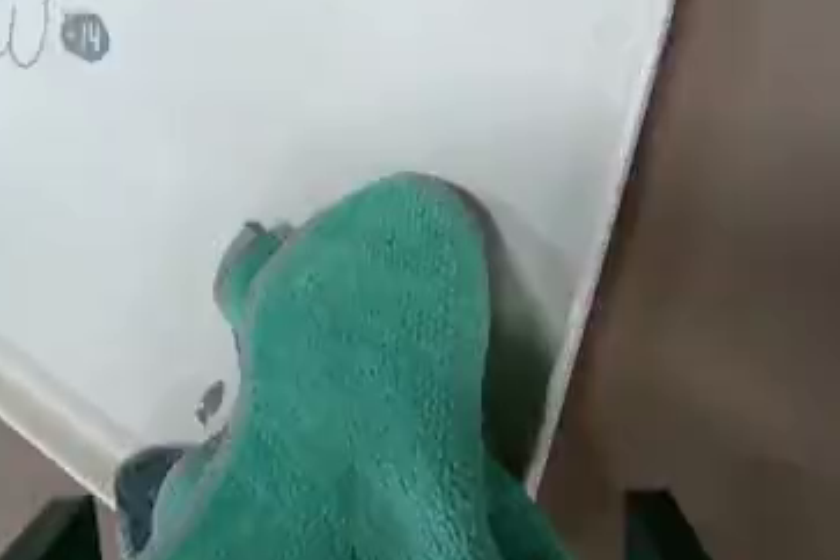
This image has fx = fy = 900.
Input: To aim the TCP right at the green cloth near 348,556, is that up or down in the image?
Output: down
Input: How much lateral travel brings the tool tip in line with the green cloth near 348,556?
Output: left 0.6 centimetres
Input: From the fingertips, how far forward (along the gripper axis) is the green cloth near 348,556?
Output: 2.5 centimetres
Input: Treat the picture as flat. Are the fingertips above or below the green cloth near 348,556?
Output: above
